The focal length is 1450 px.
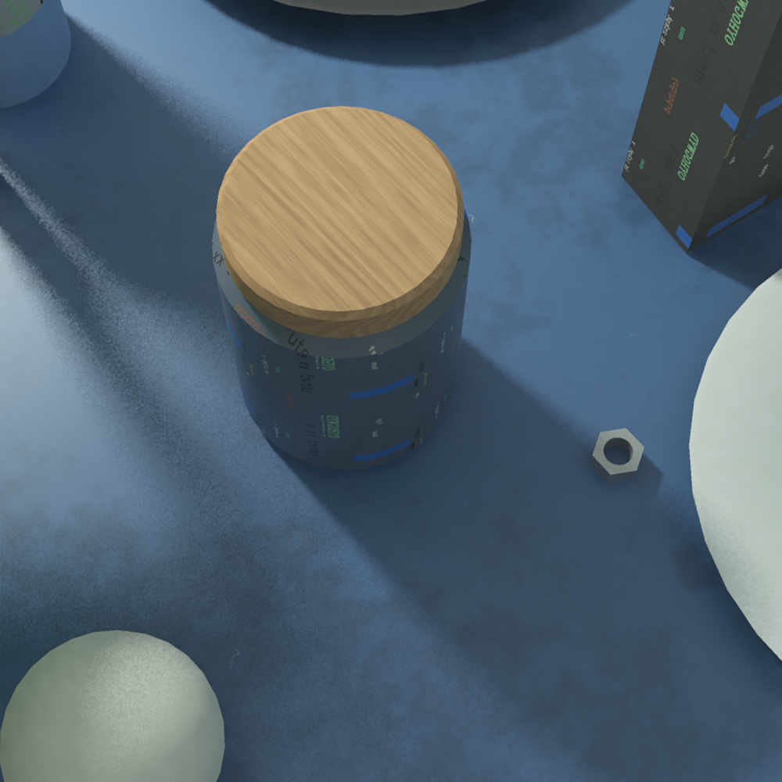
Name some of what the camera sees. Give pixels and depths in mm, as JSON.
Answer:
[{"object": "ball", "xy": [112, 715], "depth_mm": 410}, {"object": "jar", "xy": [343, 284], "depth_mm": 408}]

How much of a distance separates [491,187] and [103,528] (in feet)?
0.64

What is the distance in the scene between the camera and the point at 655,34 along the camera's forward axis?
1.927 ft

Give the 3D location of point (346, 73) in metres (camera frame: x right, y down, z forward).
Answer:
(-0.018, -0.126, 0.579)

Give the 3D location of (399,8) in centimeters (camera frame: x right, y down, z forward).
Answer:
(0.3, -14.9, 56.6)

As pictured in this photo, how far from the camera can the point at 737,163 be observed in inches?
19.59

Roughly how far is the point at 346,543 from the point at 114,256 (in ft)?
0.47

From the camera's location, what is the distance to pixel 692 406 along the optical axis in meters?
0.52

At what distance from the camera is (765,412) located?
509 millimetres

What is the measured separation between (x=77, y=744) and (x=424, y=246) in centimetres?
17.1

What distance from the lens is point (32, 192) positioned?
55.6 cm

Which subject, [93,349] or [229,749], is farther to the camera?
[93,349]

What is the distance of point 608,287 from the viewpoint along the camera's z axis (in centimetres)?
54.1

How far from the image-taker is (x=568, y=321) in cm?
53.5

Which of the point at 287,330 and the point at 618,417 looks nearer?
the point at 287,330

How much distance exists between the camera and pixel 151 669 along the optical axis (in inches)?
16.64

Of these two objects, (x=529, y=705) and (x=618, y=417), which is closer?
(x=529, y=705)

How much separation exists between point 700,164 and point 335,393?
0.16m
